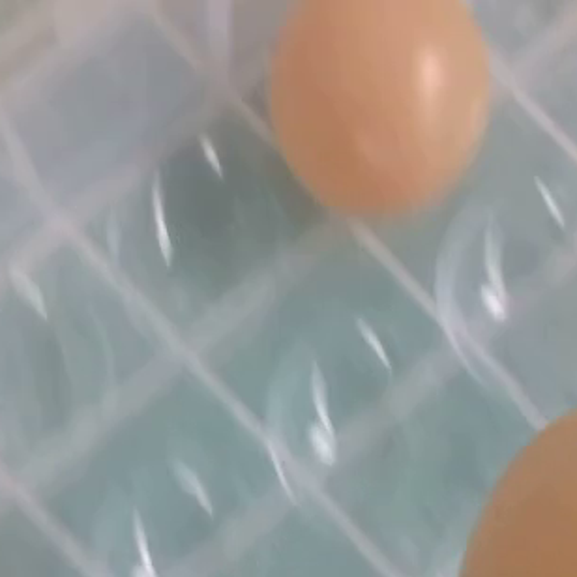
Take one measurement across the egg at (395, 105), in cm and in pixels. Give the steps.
True span ≈ 4.5 cm
Edges: (270, 105), (488, 105)
Span in pixels = 488 − 270 = 218 px
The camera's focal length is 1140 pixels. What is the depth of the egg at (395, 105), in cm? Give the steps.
Distance = focal length × true span ÷ span in pixels = 1140 × 4.5 ÷ 218 = 23.5 cm
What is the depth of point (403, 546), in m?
0.261
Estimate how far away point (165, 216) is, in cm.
26.3
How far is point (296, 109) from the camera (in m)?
0.231
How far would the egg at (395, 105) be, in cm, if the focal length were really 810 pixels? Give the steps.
Distance = focal length × true span ÷ span in pixels = 810 × 4.5 ÷ 218 = 16.7 cm
